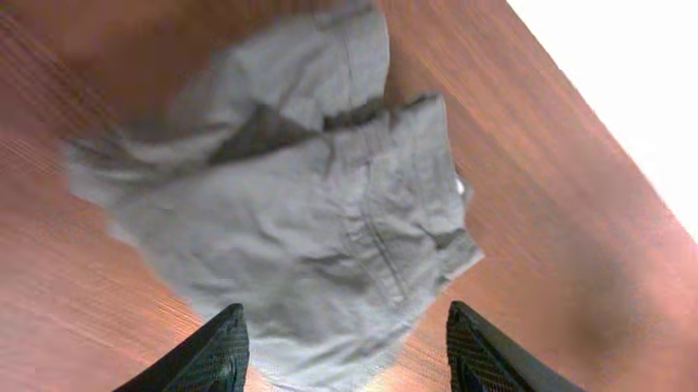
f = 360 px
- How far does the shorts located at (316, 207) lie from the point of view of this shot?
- 0.266m
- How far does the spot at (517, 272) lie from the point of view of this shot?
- 0.433m
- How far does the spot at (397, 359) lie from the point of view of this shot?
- 0.367m
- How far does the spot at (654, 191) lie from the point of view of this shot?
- 0.545m
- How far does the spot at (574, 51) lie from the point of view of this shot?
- 0.430m
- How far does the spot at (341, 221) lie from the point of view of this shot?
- 0.278m
